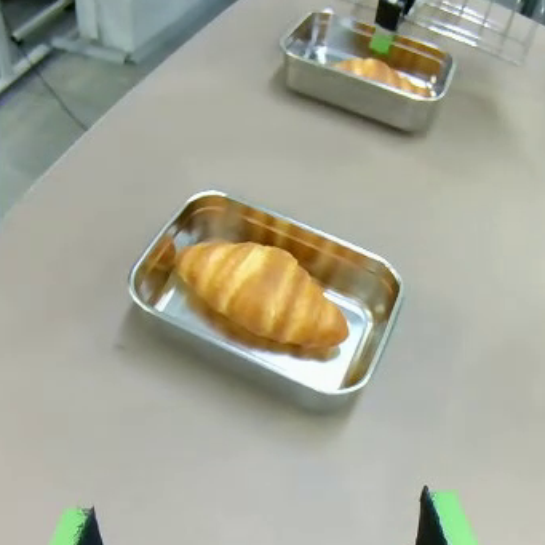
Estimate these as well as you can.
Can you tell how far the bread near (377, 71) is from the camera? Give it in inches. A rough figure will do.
23 in.
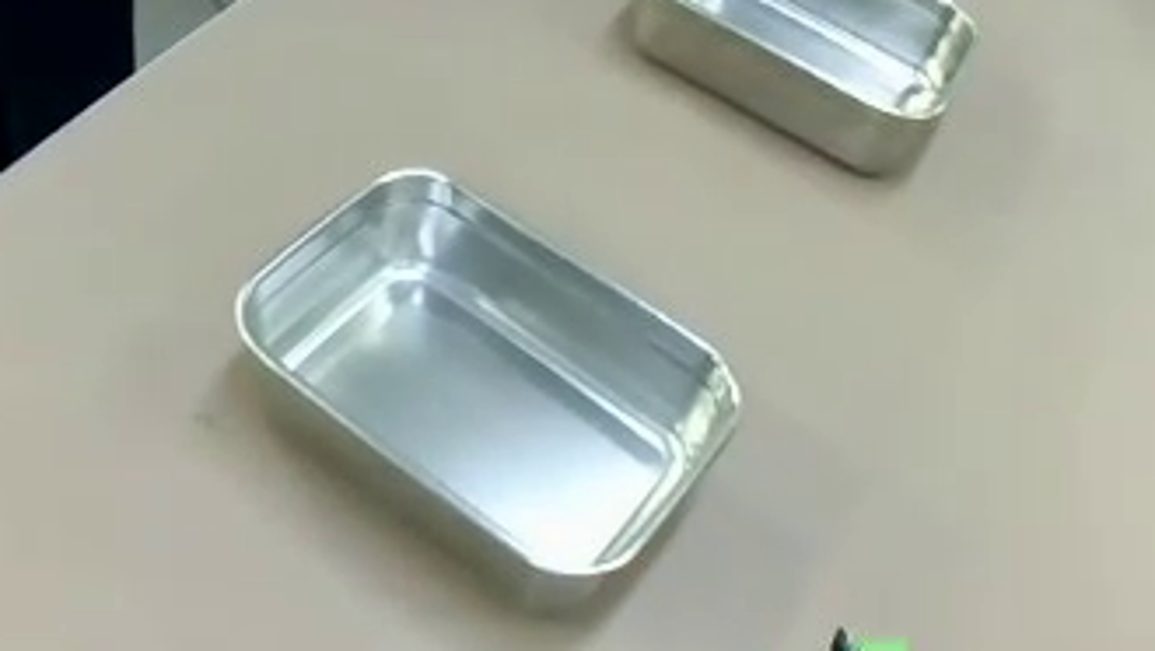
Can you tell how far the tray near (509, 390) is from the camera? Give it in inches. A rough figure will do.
22 in.
